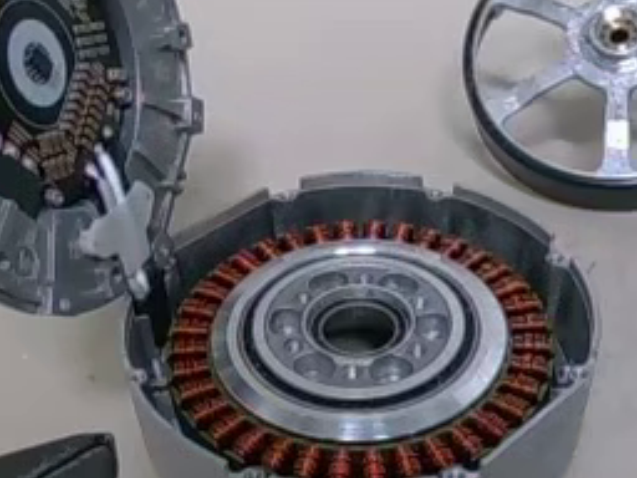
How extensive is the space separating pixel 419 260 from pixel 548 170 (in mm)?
52

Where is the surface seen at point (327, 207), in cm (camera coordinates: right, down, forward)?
(0.2, -0.5, 18.7)

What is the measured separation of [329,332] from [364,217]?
3.0 centimetres

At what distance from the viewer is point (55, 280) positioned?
0.143m

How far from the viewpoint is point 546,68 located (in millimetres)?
231

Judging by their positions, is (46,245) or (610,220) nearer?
(46,245)

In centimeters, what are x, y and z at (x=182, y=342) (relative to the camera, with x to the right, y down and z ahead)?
(-2.2, 1.7, 16.2)

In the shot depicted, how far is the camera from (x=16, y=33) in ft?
0.474

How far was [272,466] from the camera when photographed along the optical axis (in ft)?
0.454

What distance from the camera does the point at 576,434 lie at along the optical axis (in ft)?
0.512

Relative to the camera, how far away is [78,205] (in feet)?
0.504

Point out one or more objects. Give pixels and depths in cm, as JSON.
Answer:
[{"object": "motor housing", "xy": [359, 367], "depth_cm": 15.2}, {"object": "spoked rotor", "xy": [620, 56], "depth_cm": 21.9}]

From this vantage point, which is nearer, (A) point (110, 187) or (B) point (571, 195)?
(A) point (110, 187)

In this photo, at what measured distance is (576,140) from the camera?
0.746 feet

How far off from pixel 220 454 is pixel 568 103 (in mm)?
137

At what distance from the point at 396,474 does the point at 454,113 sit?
126 mm

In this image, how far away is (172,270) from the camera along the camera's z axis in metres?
0.171
